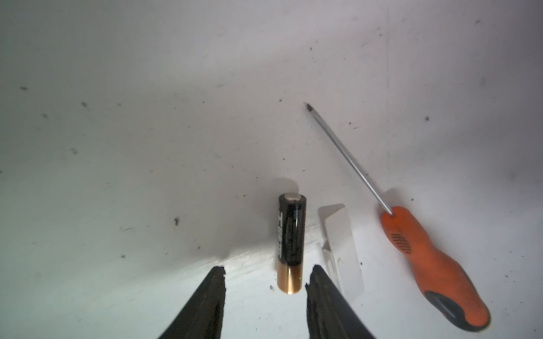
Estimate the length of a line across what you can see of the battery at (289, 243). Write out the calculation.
True span ≈ 1.3 cm
Edges: (278, 243), (303, 243)
Span in pixels = 303 − 278 = 25 px
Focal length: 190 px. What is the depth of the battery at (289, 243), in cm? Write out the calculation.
Depth = focal length × true span ÷ span in pixels = 190 × 1.3 ÷ 25 = 9.9 cm
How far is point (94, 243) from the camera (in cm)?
9.7
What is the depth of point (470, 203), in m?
0.125
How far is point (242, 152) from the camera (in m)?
0.099
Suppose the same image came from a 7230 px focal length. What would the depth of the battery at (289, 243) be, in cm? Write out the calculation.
Depth = focal length × true span ÷ span in pixels = 7230 × 1.3 ÷ 25 = 376.0 cm
